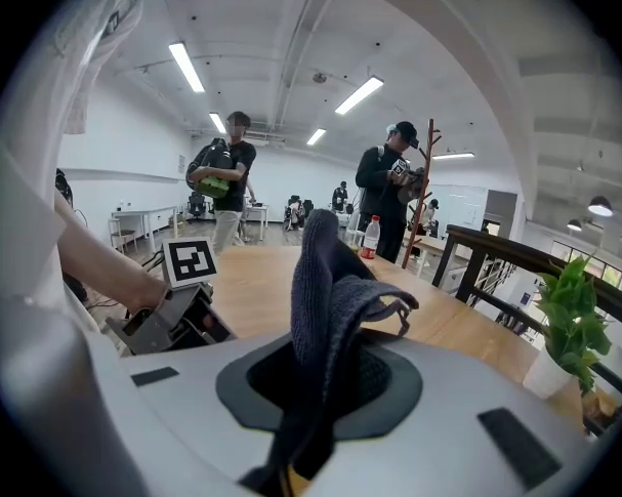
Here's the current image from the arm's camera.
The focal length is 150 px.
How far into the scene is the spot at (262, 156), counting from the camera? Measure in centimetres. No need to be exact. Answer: approx. 442 centimetres
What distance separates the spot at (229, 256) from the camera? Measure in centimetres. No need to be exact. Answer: approx. 58 centimetres
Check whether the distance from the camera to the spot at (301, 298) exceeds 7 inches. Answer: no
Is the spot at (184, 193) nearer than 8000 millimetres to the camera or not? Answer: yes
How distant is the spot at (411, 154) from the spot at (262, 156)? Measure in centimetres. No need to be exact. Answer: approx. 468 centimetres
